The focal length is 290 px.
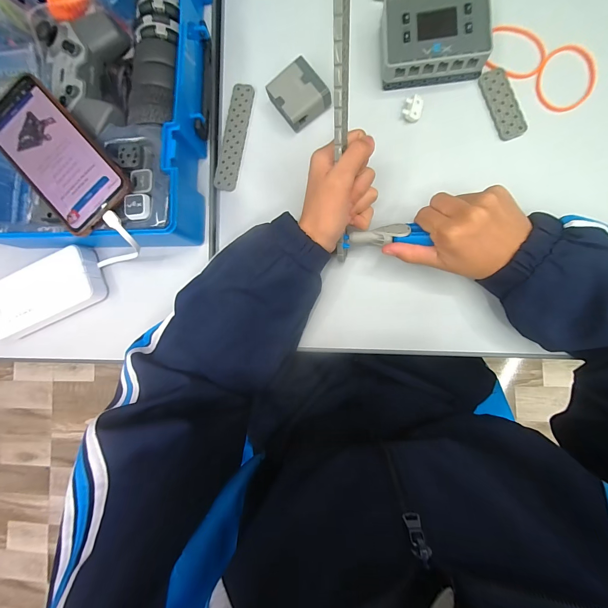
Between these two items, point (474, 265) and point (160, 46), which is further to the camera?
point (160, 46)

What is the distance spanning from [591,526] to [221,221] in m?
0.405

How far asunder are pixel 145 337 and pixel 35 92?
258 millimetres

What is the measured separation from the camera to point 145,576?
0.157 meters

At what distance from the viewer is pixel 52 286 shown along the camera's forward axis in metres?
0.345

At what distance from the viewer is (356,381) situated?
1.458 feet

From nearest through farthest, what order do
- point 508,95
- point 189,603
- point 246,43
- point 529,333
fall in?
point 189,603 → point 529,333 → point 508,95 → point 246,43

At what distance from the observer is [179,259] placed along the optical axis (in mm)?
346

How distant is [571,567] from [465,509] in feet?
0.172

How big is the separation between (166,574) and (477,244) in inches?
12.34

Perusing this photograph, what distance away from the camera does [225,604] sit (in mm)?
146

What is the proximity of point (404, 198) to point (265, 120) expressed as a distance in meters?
0.183

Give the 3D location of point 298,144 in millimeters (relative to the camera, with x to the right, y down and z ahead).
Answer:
(-6, -185, 338)

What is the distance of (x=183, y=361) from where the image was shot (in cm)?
27.5

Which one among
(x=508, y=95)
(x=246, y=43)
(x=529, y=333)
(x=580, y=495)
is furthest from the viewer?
(x=246, y=43)

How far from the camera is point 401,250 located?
0.274 m

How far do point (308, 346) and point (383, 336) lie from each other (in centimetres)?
8.5

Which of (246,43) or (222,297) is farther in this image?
(246,43)

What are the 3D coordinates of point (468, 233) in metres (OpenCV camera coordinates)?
(0.137, -0.059, 0.243)

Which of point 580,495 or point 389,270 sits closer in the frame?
point 580,495

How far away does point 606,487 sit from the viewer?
202mm

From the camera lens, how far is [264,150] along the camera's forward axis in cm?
34.0

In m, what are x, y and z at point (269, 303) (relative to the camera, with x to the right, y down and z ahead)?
(-0.033, 0.000, 0.282)
